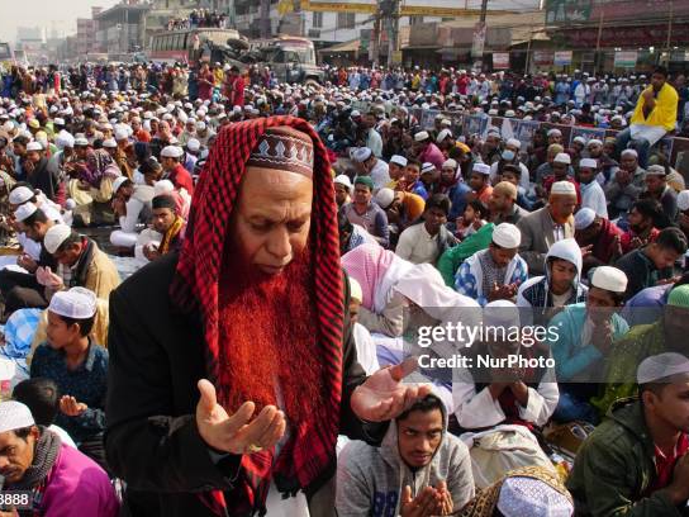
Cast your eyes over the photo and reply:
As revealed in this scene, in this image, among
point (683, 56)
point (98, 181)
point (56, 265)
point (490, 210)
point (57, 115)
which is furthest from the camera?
point (683, 56)

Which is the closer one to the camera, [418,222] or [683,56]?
[418,222]

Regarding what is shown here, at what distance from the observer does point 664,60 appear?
19414 mm

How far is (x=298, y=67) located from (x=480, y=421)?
2676 centimetres

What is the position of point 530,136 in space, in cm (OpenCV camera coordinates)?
(338, -223, 1211)

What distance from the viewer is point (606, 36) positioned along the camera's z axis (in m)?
23.8

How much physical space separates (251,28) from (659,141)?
5059 centimetres

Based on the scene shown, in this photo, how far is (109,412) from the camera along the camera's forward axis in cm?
119

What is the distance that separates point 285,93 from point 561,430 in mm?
19263

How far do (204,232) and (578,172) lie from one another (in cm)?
814

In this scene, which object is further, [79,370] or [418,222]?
[418,222]

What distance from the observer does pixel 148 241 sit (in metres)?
5.62

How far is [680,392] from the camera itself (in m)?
2.46

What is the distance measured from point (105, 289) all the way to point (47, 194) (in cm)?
480

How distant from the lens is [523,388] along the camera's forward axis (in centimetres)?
302

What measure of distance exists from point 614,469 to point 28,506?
206 centimetres

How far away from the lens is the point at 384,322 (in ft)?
14.1

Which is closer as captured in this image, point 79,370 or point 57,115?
point 79,370

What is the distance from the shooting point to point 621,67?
70.9 ft

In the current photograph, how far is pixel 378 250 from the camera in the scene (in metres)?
4.61

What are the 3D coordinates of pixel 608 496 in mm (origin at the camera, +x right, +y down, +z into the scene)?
(946, 851, 2388)

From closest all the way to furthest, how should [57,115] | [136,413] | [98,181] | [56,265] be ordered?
[136,413], [56,265], [98,181], [57,115]

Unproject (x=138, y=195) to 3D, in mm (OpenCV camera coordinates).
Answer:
(-2101, -640, 6715)
